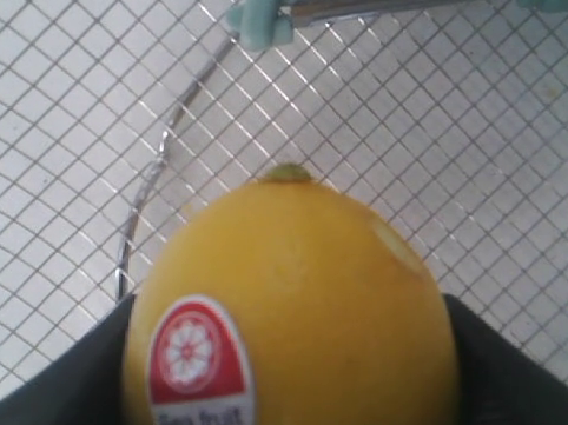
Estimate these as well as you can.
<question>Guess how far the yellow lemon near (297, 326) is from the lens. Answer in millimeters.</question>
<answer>roughly 80 mm</answer>
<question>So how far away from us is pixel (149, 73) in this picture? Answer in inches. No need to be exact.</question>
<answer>roughly 6 in</answer>
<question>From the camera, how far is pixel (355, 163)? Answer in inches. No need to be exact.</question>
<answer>roughly 6 in</answer>
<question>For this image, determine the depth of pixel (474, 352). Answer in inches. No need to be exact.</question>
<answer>roughly 4 in</answer>
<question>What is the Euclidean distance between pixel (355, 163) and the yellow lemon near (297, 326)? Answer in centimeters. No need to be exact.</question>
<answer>roughly 7 cm</answer>
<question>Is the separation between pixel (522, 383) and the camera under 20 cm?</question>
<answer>yes</answer>
